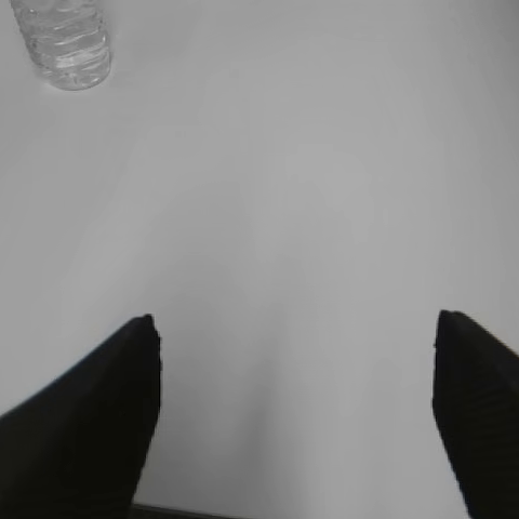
[request] How far should the end effector advance along its axis to be level with the bottle at (x=64, y=31) (millimeters)?
[reply] 366 mm
[request] Tell me how to nudge the arm so it's aiming right at the bottle at (x=64, y=31). [millimeters]
[reply] left by 179 mm; up by 48 mm
